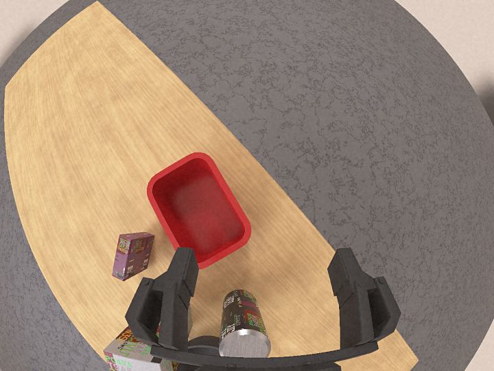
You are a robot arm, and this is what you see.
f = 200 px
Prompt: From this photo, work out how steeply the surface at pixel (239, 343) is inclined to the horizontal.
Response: Around 0°.

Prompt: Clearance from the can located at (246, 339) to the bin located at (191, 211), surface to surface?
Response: Around 2.4 inches.

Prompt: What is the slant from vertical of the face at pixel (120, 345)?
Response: Around 0°.

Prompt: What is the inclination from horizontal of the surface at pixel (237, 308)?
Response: Around 90°.

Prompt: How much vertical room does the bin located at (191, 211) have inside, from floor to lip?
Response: Around 2.2 inches.

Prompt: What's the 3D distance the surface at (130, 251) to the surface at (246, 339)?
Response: Around 6.6 inches.

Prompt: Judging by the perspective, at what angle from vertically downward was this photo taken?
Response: Around 11°.

